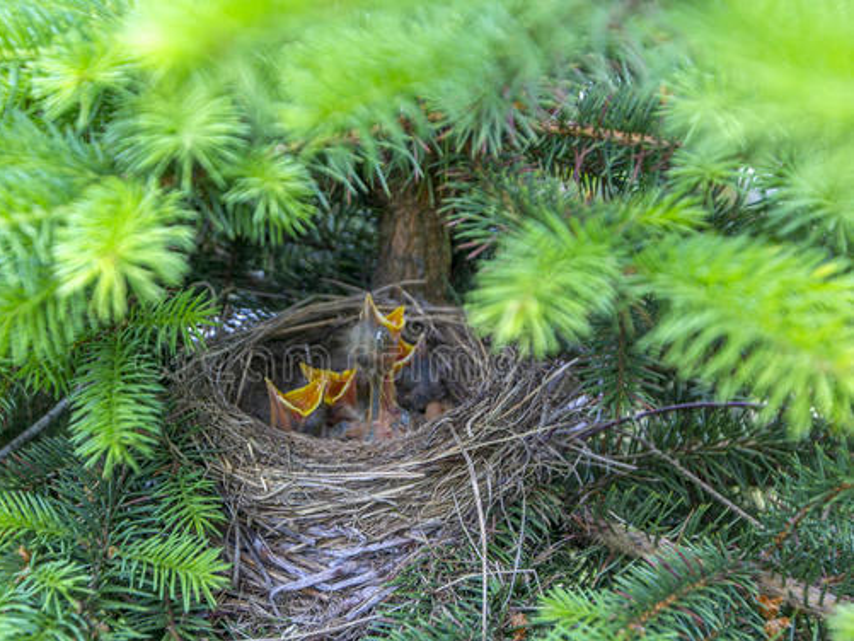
measured distance the brown branch @ (652, 546) to the spot at pixel (810, 69): 174 mm
camera-to-brown branch @ (652, 546) distance: 358 mm
the spot at pixel (4, 224) distance from lens: 278 mm
the spot at pixel (853, 498) compared to the spot at pixel (810, 69), nearer: the spot at pixel (810, 69)
